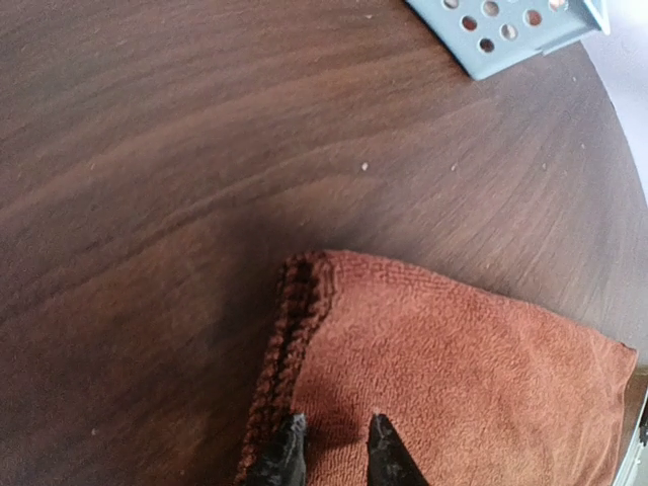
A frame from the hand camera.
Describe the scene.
A folded reddish-brown cloth lies on a dark wooden table with a curved edge. Part of a light blue plastic object with round holes is at the top right. Two dark gripper tips show at the bottom, over the cloth.
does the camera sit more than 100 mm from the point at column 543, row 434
Yes.
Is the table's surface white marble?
No, the table's surface is dark brown with a wood grain.
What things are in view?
A folded cloth, a wooden table, a light blue perforated plastic object and gripper tips.
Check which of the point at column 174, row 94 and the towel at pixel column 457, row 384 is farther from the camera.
When the point at column 174, row 94 and the towel at pixel column 457, row 384 are compared by camera distance, the farther is the towel at pixel column 457, row 384.
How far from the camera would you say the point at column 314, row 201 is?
The point at column 314, row 201 lies at roughly 111 mm from the camera.
